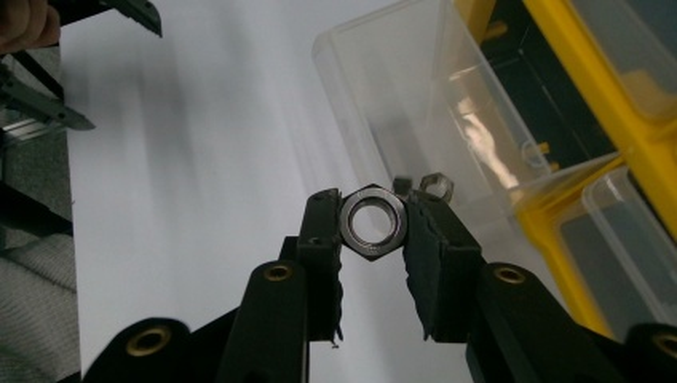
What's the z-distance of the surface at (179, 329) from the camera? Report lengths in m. 0.059
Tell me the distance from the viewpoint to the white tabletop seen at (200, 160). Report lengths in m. 0.297
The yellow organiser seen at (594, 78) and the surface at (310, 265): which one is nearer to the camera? surface at (310, 265)
